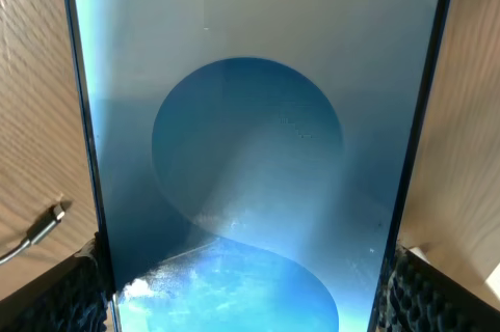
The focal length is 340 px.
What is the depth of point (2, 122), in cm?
16.3
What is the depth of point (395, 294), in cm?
9.1
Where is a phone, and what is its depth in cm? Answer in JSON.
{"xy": [256, 60], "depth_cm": 7.0}
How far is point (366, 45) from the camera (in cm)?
6.9
